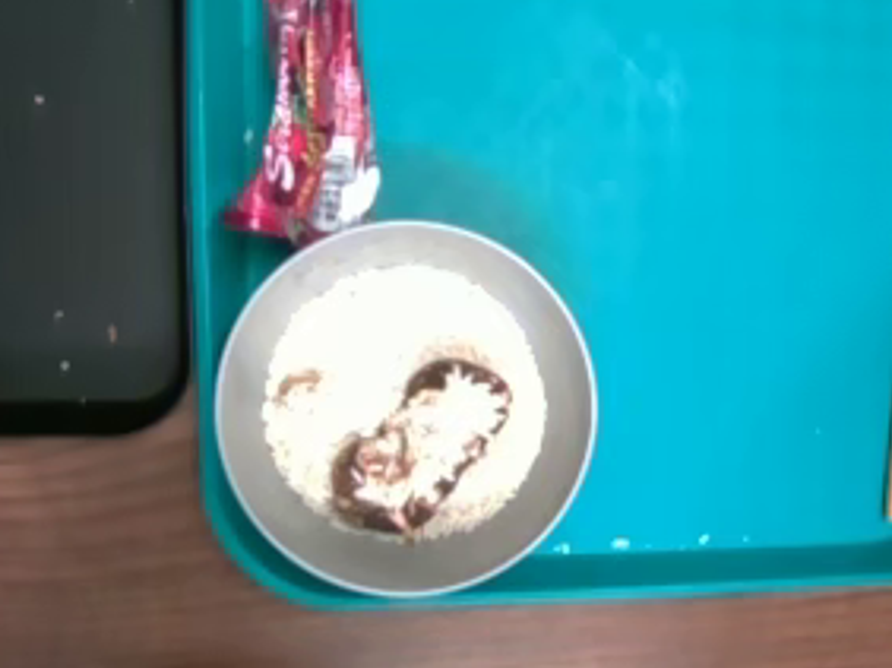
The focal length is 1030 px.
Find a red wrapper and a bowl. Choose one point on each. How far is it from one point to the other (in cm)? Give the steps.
Red wrapper: pixel (314, 188), depth ≈ 31.9 cm
Bowl: pixel (384, 568), depth ≈ 34.2 cm
Gap across the image ≈ 12.2 cm
Depth gap = 34.2 - 31.9 = 2.3 cm
Distance = sqrt(gap across the image^2 + depth gap^2) = sqrt(12.2^2 + 2.3^2) = 12.4 cm
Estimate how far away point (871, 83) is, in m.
0.399
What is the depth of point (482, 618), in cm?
38.7
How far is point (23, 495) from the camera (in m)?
0.347
